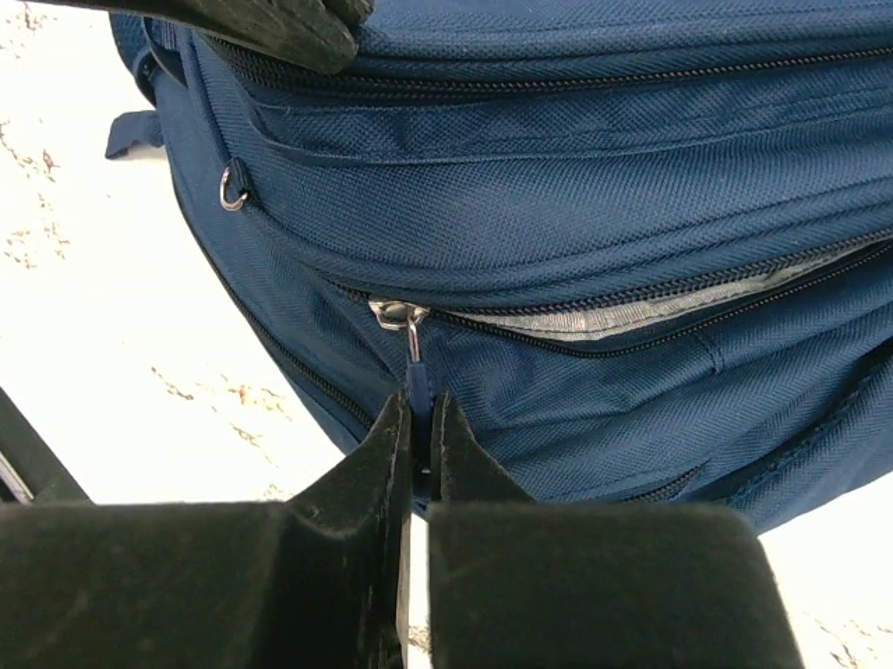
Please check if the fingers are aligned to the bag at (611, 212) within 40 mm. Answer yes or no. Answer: No.
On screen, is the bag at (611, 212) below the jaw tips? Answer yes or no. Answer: No.
